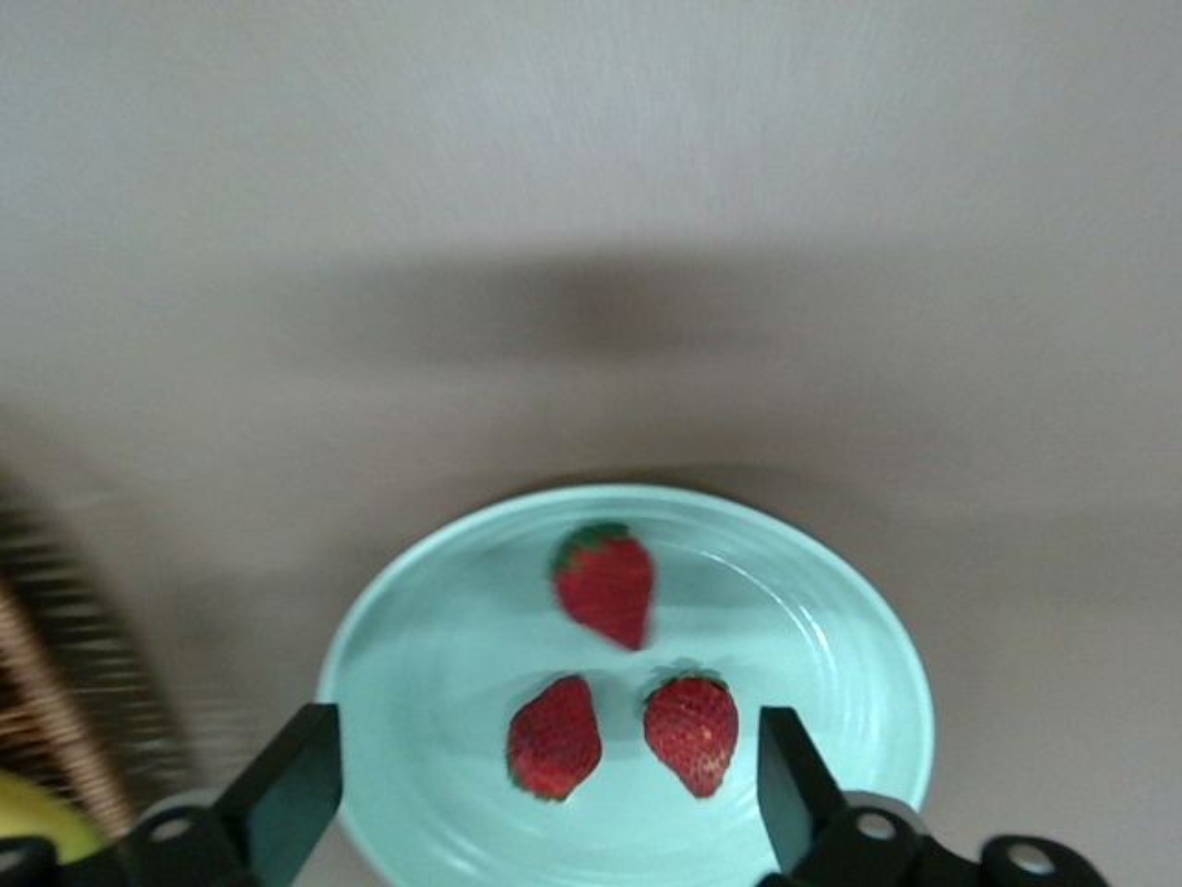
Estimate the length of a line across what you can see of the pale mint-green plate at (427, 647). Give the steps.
Physical span ≈ 19.0 cm
Edges: (318, 685), (928, 685)
Span in pixels = 928 − 318 = 610 px
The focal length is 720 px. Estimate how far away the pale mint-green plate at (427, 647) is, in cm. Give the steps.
Depth = focal length × physical span ÷ span in pixels = 720 × 19.0 ÷ 610 = 22.4 cm
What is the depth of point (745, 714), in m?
0.249
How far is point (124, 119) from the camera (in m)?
0.193
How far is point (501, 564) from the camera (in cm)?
22.9
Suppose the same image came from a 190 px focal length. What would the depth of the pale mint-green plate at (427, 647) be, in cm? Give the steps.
Depth = focal length × physical span ÷ span in pixels = 190 × 19.0 ÷ 610 = 5.9 cm
